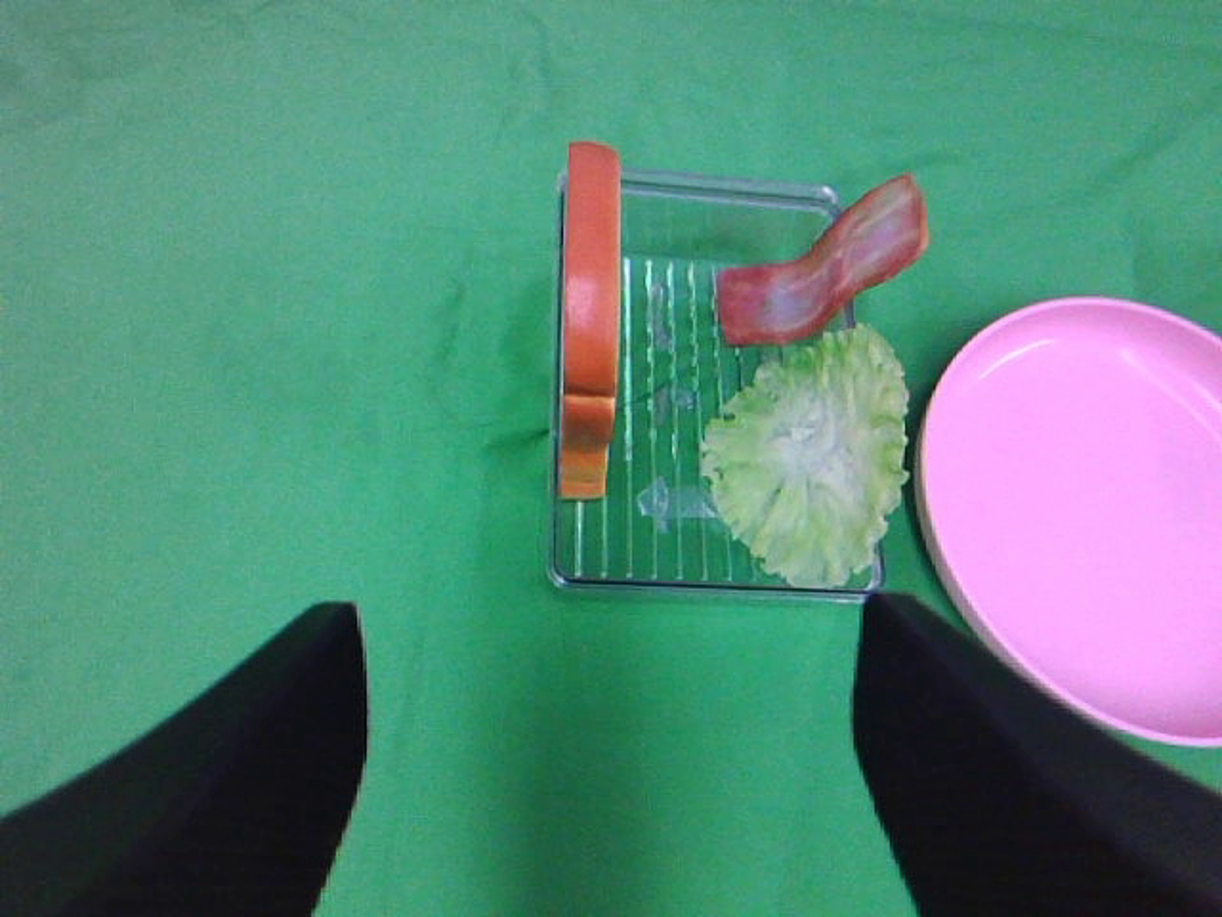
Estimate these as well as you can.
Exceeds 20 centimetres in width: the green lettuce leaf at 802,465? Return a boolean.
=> False
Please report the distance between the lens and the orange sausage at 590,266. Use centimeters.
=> 30.8
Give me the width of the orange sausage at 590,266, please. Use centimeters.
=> 1.8
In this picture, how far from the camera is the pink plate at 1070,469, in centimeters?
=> 45.5
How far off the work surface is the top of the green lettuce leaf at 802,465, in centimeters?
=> 7.7
